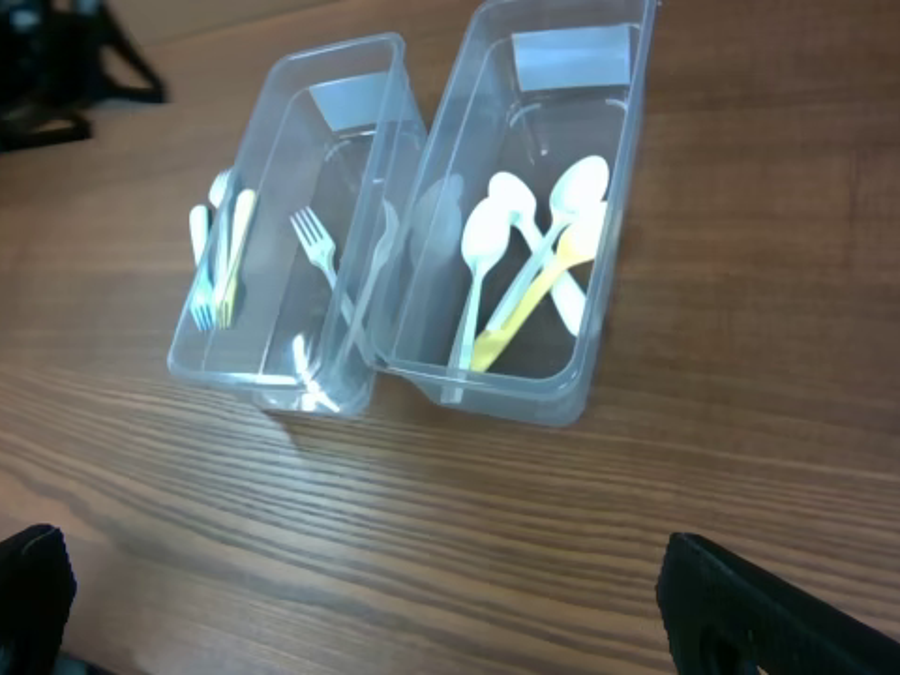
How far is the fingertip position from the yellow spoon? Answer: 39.6 cm
